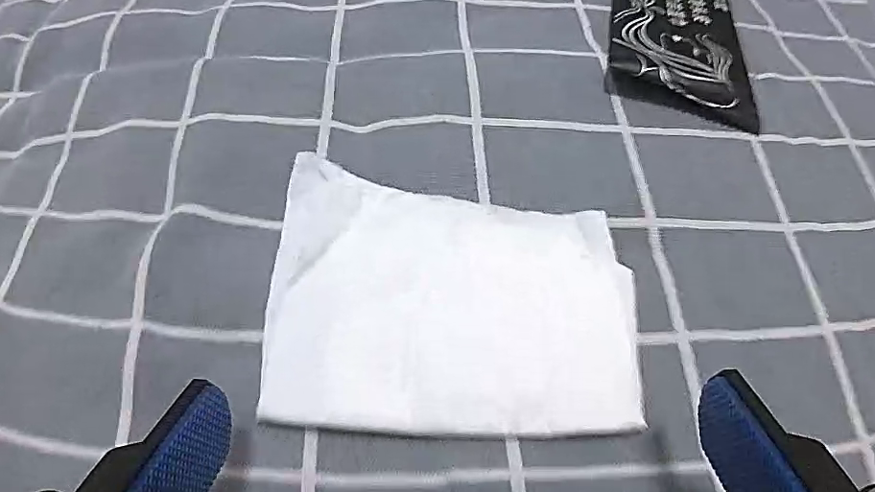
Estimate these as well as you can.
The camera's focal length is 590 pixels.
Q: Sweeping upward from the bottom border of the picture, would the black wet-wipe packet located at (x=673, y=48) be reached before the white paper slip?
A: No.
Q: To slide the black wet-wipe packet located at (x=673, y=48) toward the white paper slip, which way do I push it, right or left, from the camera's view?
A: Left.
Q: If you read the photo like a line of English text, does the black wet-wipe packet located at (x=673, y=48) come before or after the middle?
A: After.
